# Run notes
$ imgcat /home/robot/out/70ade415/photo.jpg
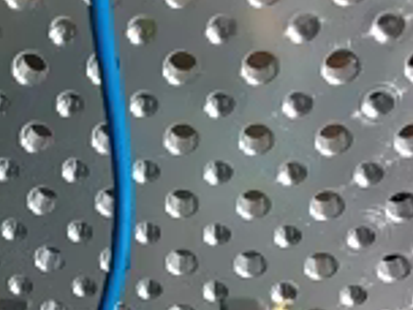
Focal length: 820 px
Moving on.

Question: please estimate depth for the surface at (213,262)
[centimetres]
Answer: 24.2

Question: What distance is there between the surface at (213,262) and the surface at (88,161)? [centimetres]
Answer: 4.8

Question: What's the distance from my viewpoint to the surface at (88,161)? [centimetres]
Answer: 22.8

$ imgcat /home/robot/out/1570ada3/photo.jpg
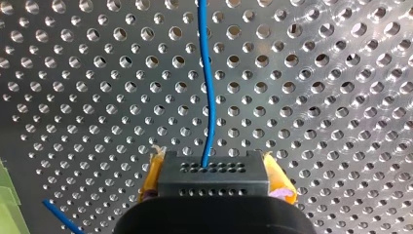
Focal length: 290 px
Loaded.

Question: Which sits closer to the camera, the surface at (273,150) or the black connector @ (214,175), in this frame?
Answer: black connector @ (214,175)

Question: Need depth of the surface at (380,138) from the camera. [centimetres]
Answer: 22.9

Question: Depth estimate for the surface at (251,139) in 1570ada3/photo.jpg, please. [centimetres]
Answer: 24.3

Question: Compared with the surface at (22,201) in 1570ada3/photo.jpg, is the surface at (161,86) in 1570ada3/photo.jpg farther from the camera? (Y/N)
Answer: N

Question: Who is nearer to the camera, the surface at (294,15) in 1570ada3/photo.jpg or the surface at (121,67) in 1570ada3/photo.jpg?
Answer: surface at (294,15) in 1570ada3/photo.jpg

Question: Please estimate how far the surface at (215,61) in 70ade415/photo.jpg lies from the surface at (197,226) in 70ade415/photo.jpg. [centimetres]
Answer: 5.0

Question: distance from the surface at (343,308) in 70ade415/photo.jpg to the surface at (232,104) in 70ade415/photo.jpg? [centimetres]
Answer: 7.3

